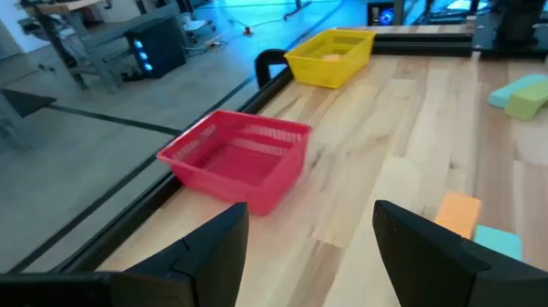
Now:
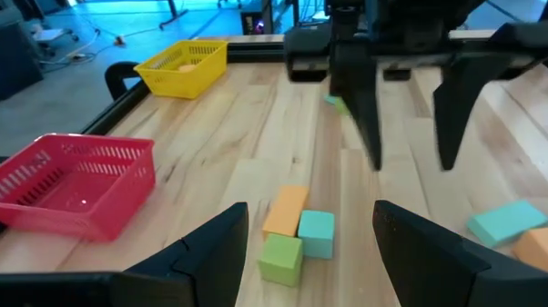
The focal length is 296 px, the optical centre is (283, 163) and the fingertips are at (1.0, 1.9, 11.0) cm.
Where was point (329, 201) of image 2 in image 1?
[499, 218]
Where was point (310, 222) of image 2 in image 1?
[489, 239]
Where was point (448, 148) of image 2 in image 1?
out of view
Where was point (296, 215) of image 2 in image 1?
[469, 229]
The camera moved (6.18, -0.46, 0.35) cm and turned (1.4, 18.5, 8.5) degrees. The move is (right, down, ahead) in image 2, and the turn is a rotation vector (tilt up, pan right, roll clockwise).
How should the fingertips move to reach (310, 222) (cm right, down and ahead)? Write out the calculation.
In image 1: (489, 239)
Lens distortion: small
Corrected for the turn = (489, 239) rotated by (-1.4, -18.5, -8.5) degrees = (378, 214)
Parallax in x = 378 - 310 = 68 px
Pixels from centre = 378 - 283 = 95 px
Depth = (focal length * move right - pixels from centre * move ahead) / parallax = (296 * 6.18 - 95 * 0.35) / 68 = (1829.28 - 33.25) / 68 = 1796.03 / 68 = 26.4 cm
Right of the camera = (x - centre x) * depth / focal length = (310 - 283) * 26.4 / 296 = 2.4 cm
Down from the camera = (y - centre y) * depth / focal length = (222 - 163) * 26.4 / 296 = 5.3 cm
From the fingertips = (right, down, depth) - fingertips = (2.4, 5.3, 26.4) - (1.0, 1.9, 11.0) = (1.4, 3.4, 15.4) cm
If I closed now, would that point be between the fingertips? no
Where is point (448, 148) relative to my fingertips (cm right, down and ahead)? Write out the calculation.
In image 1: out of view, so can't triangulate
Depth ~ 20.1 cm
Right of the camera = (x - centre x) * depth / focal length = (448 - 283) * 20.1 / 296 = 11.2 cm
Down from the camera = (y - centre y) * depth / focal length = (148 - 163) * 20.1 / 296 = -1.0 cm
From the fingertips = (right, down, depth) - fingertips = (11.2, -1.0, 20.1) - (1.0, 1.9, 11.0) = (10.2, -2.9, 9.1) cm
If I closed now, would that point be between the fingertips? no
